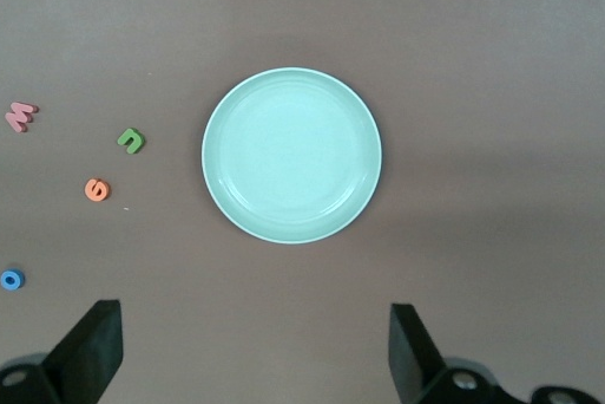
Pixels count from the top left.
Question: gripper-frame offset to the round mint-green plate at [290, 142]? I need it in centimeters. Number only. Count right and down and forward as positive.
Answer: (1.6, -2.3, 36.3)

